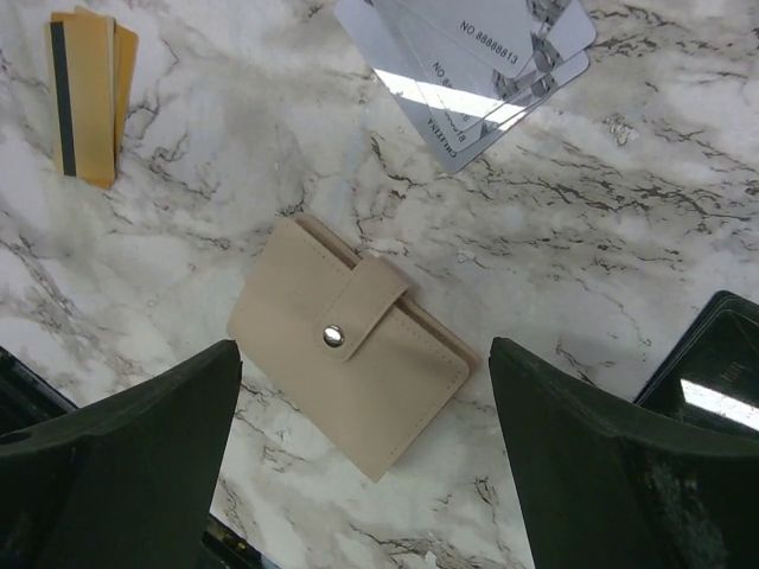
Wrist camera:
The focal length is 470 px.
Q1. how wide the card holder @ (327, 320) is? I need it in inches. Answer in a sentence.
A1. The card holder @ (327, 320) is approximately 4.2 inches in width.

Q2. Estimate how far from the lens the card holder @ (327, 320) is. I need it in inches. Answer in a sentence.
A2. The distance between the lens and the card holder @ (327, 320) is 8.0 inches.

